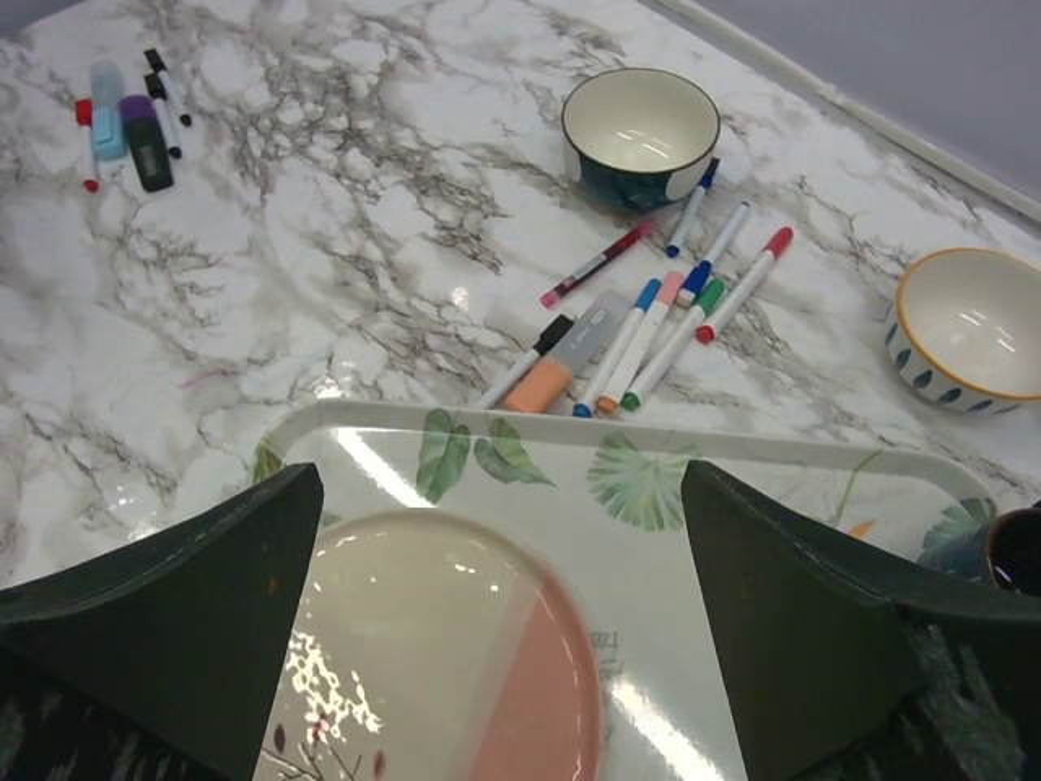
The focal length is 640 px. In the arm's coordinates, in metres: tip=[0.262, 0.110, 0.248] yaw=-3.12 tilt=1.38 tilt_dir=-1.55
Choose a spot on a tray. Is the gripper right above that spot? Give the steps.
Tray: pixel (583, 492)
Where the gripper would land: (512, 631)
Offset right in the picture: about 0.042 m
Offset up in the picture: about 0.082 m
Picture right, in the arm's axes = (cos(yaw), sin(yaw)) = (cos(-3.12), sin(-3.12)) = (-1.000, -0.022)
Picture up, in the arm's axes = (-sin(yaw), cos(yaw)) = (0.022, -1.000)
Move = offset right * picture right + offset up * picture up = 0.042 * (-1.000, -0.022) + 0.082 * (0.022, -1.000) = (-0.040, -0.083) m
New position = tip + move = (0.262, 0.110) + (-0.040, -0.083) = (0.222, 0.027) m
Length of the move = sqrt((-0.040)^2 + (-0.083)^2) = 0.092 m
Lined up (within 0.02 m)? 0.092 >= 0.02, so no
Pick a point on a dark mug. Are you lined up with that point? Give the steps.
Dark mug: pixel (996, 544)
Where the gripper would land: (512, 631)
Offset right in the picture: about 0.240 m
Offset up in the picture: about 0.030 m
Picture right, in the arm's axes = (cos(yaw), sin(yaw)) = (cos(-3.12), sin(-3.12)) = (-1.000, -0.022)
Picture up, in the arm's axes = (-sin(yaw), cos(yaw)) = (0.022, -1.000)
Move = offset right * picture right + offset up * picture up = 0.240 * (-1.000, -0.022) + 0.030 * (0.022, -1.000) = (-0.239, -0.035) m
New position = tip + move = (0.262, 0.110) + (-0.239, -0.035) = (0.023, 0.075) m
Length of the move = sqrt((-0.239)^2 + (-0.035)^2) = 0.242 m
Lined up (within 0.02 m)? 0.242 >= 0.02, so no
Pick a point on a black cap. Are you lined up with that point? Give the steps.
Black cap: pixel (555, 332)
Where the gripper would land: (512, 631)
Offset right in the picture: about 0.028 m
Offset up in the picture: about 0.193 m
Picture right, in the arm's axes = (cos(yaw), sin(yaw)) = (cos(-3.12), sin(-3.12)) = (-1.000, -0.022)
Picture up, in the arm's axes = (-sin(yaw), cos(yaw)) = (0.022, -1.000)
Move = offset right * picture right + offset up * picture up = 0.028 * (-1.000, -0.022) + 0.193 * (0.022, -1.000) = (-0.024, -0.194) m
New position = tip + move = (0.262, 0.110) + (-0.024, -0.194) = (0.238, -0.084) m
Length of the move = sqrt((-0.024)^2 + (-0.194)^2) = 0.195 m
Lined up (within 0.02 m)? 0.195 >= 0.02, so no
